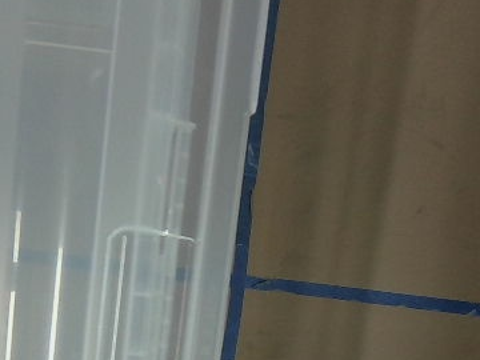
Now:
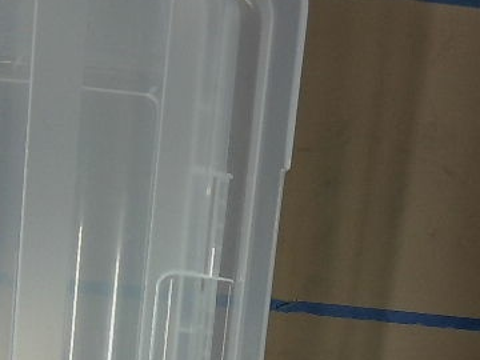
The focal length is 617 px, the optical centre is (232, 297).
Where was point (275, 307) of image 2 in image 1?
[251, 282]
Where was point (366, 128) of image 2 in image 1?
[351, 96]
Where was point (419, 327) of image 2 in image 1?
[403, 309]
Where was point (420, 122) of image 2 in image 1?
[409, 91]
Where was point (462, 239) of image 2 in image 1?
[450, 216]
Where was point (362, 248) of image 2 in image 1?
[344, 224]
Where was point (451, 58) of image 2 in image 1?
[443, 23]
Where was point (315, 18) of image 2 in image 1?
out of view
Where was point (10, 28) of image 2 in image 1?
out of view
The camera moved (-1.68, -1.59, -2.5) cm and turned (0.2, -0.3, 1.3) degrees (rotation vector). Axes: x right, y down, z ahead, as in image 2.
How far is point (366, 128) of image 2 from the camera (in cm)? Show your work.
In image 1: (351, 96)
Lens distortion: small
Without the rotation = (351, 96) rotated by (-0.2, 0.3, -1.3) degrees = (350, 95)
Disparity in y = 95 - 128 = -33 px
Pixels from centre = 95 - 297 = -202 px
Depth = (focal length · move down - pixels from centre · move ahead) / disparity = (617 · (-1.59) - (-202) · (-2.5)) / (-33) = (-981.03 - 505) / (-33) = -1486.03 / (-33) = 45.0 cm
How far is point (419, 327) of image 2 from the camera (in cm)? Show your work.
In image 1: (403, 309)
Lens distortion: small
Without the rotation = (403, 309) rotated by (-0.2, 0.3, -1.3) degrees = (407, 307)
Disparity in y = 307 - 327 = -20 px
Pixels from centre = 307 - 297 = 10 px
Depth = (focal length · move down - pixels from centre · move ahead) / disparity = (617 · (-1.59) - 10 · (-2.5)) / (-20) = (-981.03 - (-25)) / (-20) = -956.03 / (-20) = 47.8 cm
